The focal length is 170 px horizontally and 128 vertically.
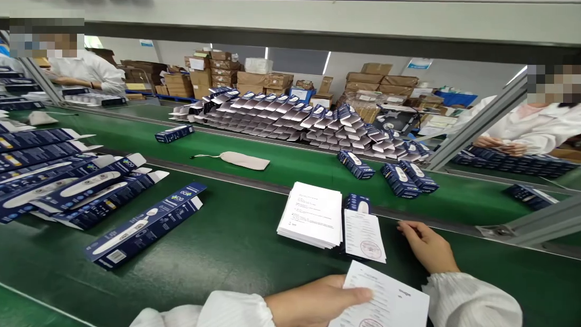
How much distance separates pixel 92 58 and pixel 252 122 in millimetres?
1633

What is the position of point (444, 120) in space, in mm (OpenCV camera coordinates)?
(3036, -1150, 3548)

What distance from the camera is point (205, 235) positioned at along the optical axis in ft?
1.128

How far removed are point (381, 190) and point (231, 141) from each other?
2.097 ft

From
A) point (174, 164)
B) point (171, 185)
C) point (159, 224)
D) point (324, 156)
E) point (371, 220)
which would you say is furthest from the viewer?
point (324, 156)

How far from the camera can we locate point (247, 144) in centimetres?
73.0

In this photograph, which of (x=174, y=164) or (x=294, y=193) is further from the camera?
(x=174, y=164)

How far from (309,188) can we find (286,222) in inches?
4.66

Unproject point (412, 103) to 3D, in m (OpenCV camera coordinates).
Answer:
(2.514, -1.669, 3.605)

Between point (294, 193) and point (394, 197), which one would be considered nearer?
point (294, 193)

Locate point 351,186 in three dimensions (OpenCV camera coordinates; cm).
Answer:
(19.4, 9.9, 57.3)

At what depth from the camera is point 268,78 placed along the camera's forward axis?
284.1 centimetres

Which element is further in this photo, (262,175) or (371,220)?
(262,175)

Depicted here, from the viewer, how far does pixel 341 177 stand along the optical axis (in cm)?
61.2

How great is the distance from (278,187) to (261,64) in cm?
340.9

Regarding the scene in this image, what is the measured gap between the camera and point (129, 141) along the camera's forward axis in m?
0.615

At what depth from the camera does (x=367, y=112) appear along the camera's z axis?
3249mm

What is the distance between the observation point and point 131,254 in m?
0.281

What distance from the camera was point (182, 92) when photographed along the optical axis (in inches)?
144.85

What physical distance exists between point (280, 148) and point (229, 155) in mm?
231

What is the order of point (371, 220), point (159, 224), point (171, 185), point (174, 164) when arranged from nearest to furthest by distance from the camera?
point (159, 224) < point (371, 220) < point (171, 185) < point (174, 164)

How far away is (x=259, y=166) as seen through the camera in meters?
0.562

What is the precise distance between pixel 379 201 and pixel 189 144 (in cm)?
75.7
